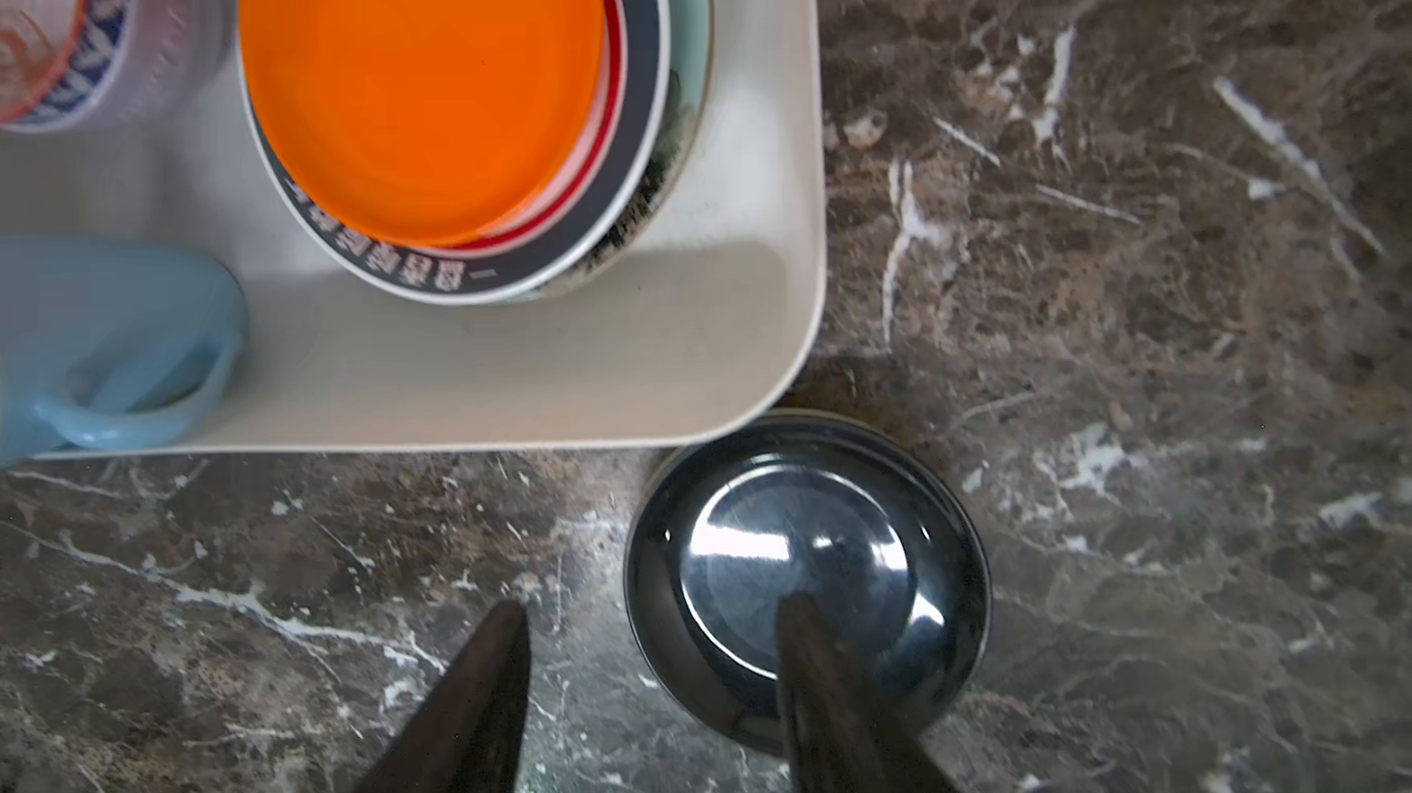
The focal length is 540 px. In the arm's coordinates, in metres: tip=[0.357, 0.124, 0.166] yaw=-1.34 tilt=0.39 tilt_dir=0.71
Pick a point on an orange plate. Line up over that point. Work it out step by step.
Orange plate: at (422, 15)
Spot straight below the gripper: (711, 393)
Error right in the picture: about -0.116 m
Error up in the picture: about 0.150 m
Picture right, in the arm's axes = (cos(yaw), sin(yaw)) = (cos(-1.34), sin(-1.34)) = (0.229, -0.973)
Picture up, in the arm's axes = (-sin(yaw), cos(yaw)) = (0.973, 0.229)
Move = error right * picture right + error up * picture up = -0.116 * (0.229, -0.973) + 0.150 * (0.973, 0.229) = (0.119, 0.147) m
Goal = tip + move = (0.357, 0.124) + (0.119, 0.147) = (0.476, 0.271) m
Distance to move = sqrt(0.119^2 + 0.147^2) = 0.189 m
Lined up before the move (within 0.02 m)? 0.189 >= 0.02, so no
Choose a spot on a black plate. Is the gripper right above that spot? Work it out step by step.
Black plate: at (801, 506)
Spot straight below the gripper: (711, 393)
Error right in the picture: about 0.040 m
Error up in the picture: about -0.045 m
Picture right, in the arm's axes = (cos(yaw), sin(yaw)) = (cos(-1.34), sin(-1.34)) = (0.229, -0.973)
Picture up, in the arm's axes = (-sin(yaw), cos(yaw)) = (0.973, 0.229)
Move = error right * picture right + error up * picture up = 0.040 * (0.229, -0.973) + (-0.045) * (0.973, 0.229) = (-0.035, -0.049) m
Goal = tip + move = (0.357, 0.124) + (-0.035, -0.049) = (0.322, 0.075) m
Distance to move = sqrt((-0.035)^2 + (-0.049)^2) = 0.060 m
Lined up (within 0.02 m)? 0.060 >= 0.02, so no
